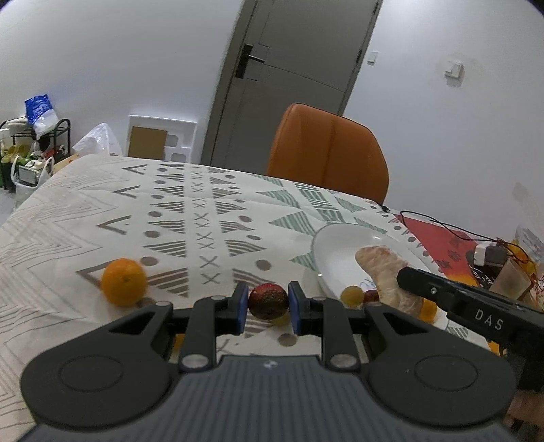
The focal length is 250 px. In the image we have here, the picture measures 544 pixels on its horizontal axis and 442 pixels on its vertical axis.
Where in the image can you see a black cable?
[439,223]

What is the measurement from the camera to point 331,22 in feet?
4.158

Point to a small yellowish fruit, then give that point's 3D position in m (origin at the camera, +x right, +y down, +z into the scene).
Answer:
[352, 295], at (0.090, 0.074, 0.260)

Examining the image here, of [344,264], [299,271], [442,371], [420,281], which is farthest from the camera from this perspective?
[344,264]

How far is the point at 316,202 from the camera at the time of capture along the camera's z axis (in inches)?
18.74

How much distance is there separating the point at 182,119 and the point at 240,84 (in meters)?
0.438

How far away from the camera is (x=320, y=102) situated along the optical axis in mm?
1610

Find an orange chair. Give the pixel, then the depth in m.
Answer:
(328, 155), 0.824 m

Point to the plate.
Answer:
[337, 252]

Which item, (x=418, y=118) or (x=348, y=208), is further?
(x=418, y=118)

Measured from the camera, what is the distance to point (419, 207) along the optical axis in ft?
3.427

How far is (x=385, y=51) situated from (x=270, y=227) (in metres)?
1.606

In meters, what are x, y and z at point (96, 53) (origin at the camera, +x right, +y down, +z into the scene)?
(-1.111, -1.115, 1.035)

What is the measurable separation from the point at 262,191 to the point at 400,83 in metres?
1.269

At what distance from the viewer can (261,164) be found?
70.44 inches

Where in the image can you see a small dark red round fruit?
(268, 301)

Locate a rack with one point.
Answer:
[34,150]

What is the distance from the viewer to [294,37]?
1.303 m

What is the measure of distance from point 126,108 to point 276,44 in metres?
1.056

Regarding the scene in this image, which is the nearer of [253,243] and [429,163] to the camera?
[253,243]

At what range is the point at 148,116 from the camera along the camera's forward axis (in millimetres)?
1384

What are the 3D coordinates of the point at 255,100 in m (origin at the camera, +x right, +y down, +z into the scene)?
(-0.095, -0.834, 1.519)

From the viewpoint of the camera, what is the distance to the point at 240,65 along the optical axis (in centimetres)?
136.0
